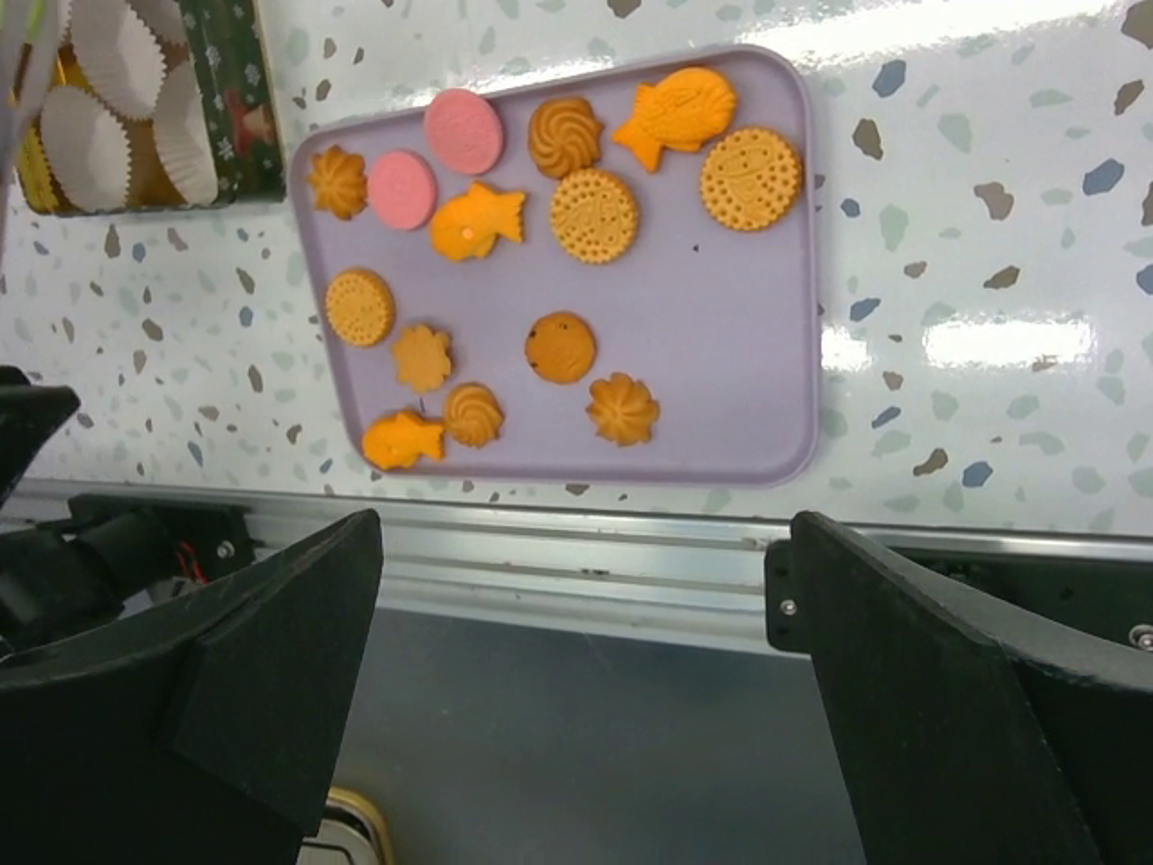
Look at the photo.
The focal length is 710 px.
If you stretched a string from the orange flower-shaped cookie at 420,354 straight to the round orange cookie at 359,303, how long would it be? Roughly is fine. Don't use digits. Two inches.
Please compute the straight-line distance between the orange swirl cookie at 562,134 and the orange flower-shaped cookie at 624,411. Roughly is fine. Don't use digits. Six inches.
